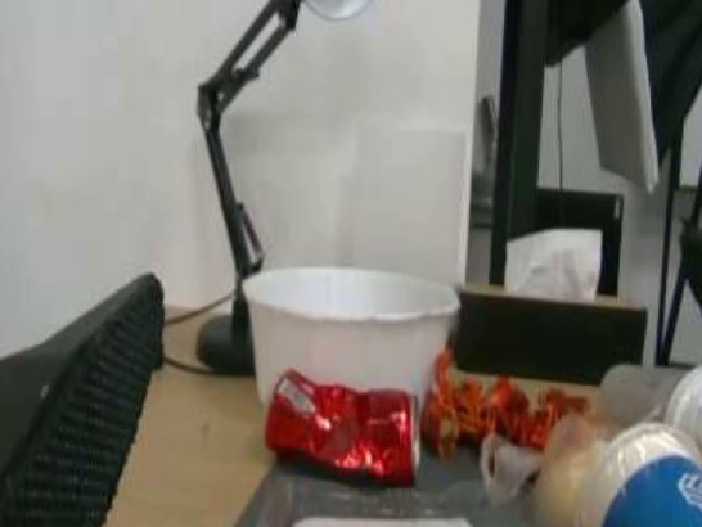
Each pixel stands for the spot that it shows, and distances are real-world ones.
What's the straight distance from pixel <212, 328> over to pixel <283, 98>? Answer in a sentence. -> The straight-line distance between pixel <212, 328> and pixel <283, 98> is 275 mm.
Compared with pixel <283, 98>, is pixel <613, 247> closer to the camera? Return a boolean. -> False
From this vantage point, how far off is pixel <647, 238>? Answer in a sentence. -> From the viewpoint of this photo, pixel <647, 238> is 2664 mm away.
